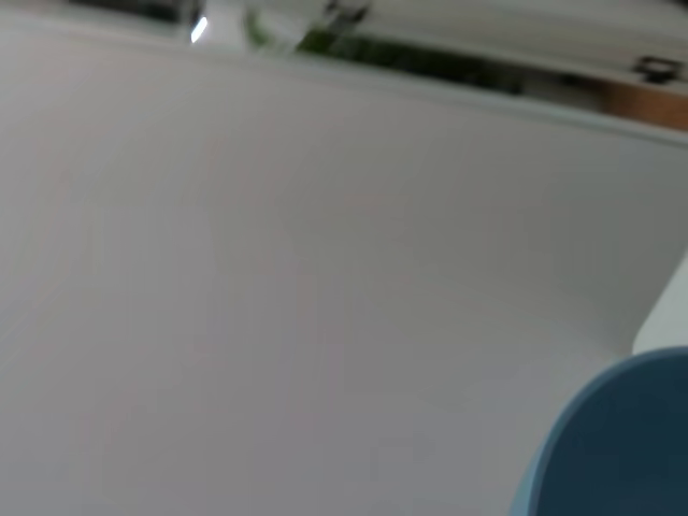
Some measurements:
The spot at <655, 145> or the spot at <493, 221>, which one's closer? spot at <493, 221>
Which is at a greater distance from the camera, the spot at <253, 129> or the spot at <135, 188>? spot at <253, 129>
depth of the spot at <212, 349>
Answer in centimetres. Just the number. 59.7
Let me check the distance from the spot at <364, 332> to the spot at <212, 349>. Answer in centimetres. Just the number. 15.2
What is the distance between the camera and the spot at <364, 332> in centimetres? Just the number. 65.3
From where this photo was taken, how far away is the spot at <101, 212> in centimetres? Just the number. 73.2
